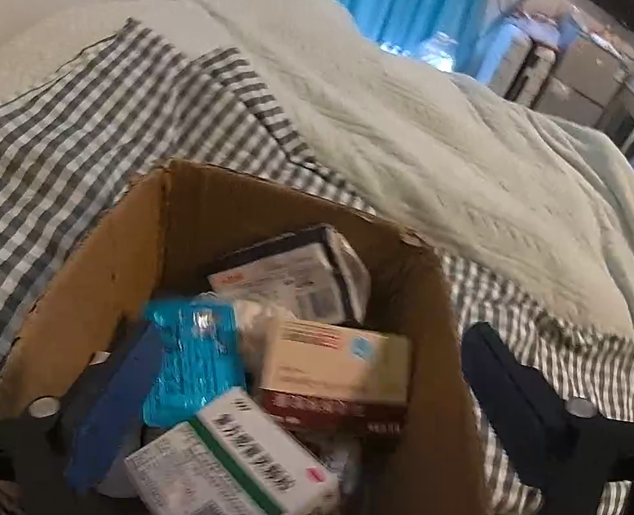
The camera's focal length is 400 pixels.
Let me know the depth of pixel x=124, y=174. I'd say 0.330 meters.
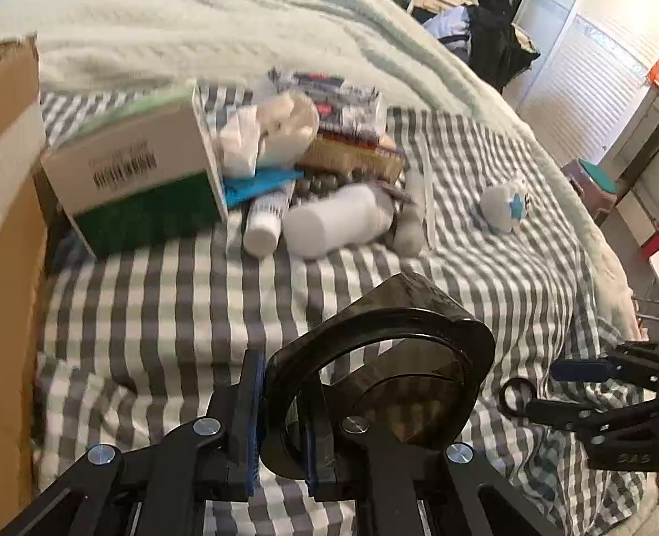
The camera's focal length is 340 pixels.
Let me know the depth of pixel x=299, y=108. I'd say 0.252 meters.
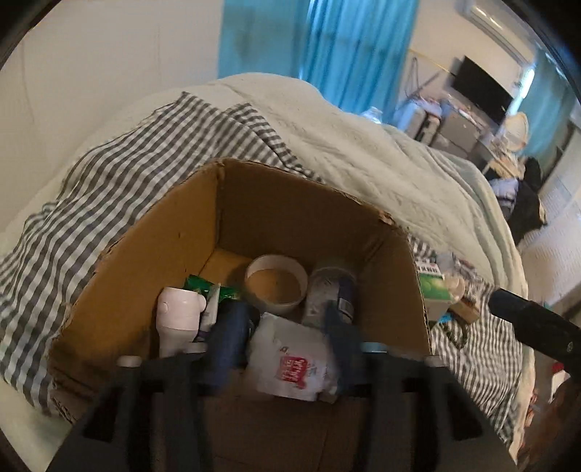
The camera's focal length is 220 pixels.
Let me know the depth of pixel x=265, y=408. I'd say 0.190 meters.
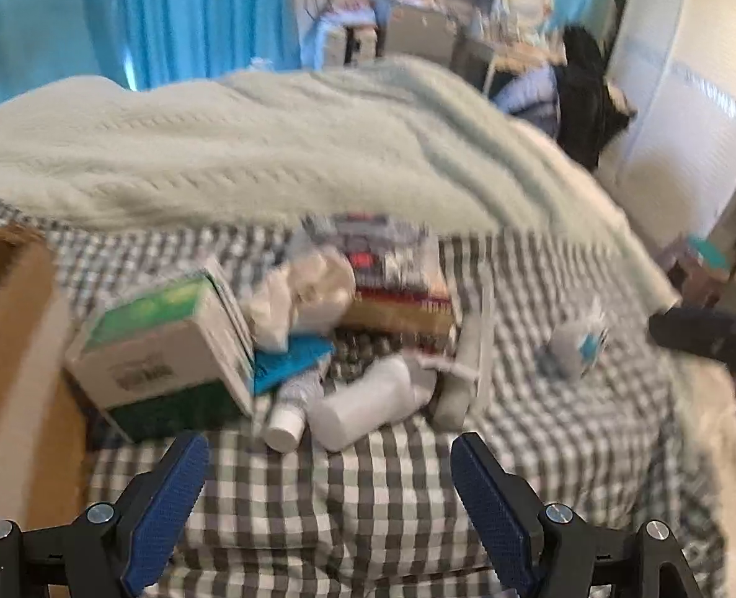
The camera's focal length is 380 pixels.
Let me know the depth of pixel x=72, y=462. I'd say 0.151 meters.
